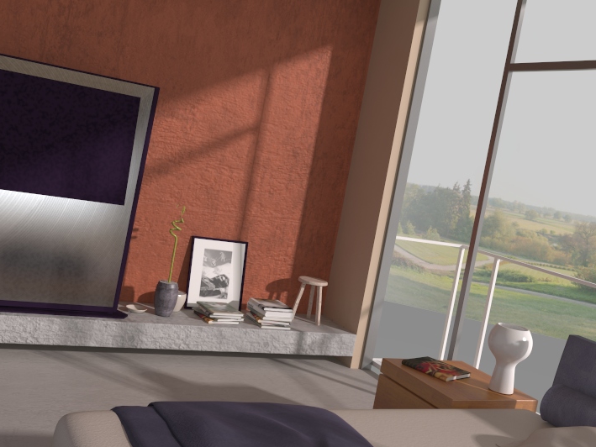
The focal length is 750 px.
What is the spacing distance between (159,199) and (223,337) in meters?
1.13

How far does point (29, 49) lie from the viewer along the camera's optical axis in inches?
198

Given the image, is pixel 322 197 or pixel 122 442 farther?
pixel 322 197

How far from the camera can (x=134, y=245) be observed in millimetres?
5571

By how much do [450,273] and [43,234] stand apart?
1864 cm

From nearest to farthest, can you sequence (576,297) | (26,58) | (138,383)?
(138,383) < (26,58) < (576,297)

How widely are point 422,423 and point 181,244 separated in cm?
304

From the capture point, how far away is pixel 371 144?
6.00m

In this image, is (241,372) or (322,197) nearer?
(241,372)

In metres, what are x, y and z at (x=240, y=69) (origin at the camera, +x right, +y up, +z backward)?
(-0.44, 1.18, -5.70)

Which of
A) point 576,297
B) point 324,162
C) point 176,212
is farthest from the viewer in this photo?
point 576,297

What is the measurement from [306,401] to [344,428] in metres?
2.12

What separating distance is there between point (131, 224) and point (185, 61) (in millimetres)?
1304

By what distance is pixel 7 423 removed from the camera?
12.4ft

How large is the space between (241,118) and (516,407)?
308 cm

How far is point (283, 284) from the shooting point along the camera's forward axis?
617 cm

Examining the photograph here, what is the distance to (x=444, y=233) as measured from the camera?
22.3 m

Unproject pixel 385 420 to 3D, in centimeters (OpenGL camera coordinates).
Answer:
(36, -81, -307)

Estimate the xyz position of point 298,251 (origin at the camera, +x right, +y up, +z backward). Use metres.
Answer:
(0.01, -0.23, -6.18)

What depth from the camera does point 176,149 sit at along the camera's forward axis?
559 centimetres

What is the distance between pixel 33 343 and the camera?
15.7ft

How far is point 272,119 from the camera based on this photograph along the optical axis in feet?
19.3

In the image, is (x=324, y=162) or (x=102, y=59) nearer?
(x=102, y=59)
